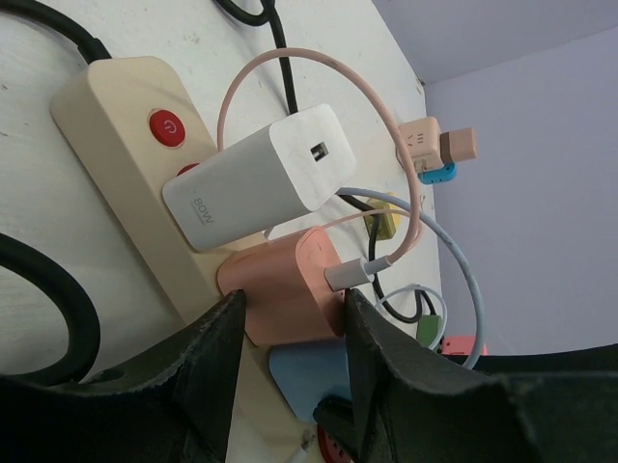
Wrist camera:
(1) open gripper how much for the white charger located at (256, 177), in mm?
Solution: Maybe 29 mm.
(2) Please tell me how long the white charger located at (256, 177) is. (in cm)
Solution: 7.2 cm.
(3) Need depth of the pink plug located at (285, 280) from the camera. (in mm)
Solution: It's 135 mm away.
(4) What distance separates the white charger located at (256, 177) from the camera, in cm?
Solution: That's 11.9 cm.
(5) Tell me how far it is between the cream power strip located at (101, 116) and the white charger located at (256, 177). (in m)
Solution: I'd say 0.064 m.
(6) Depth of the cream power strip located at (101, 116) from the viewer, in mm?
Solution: About 133 mm from the camera.
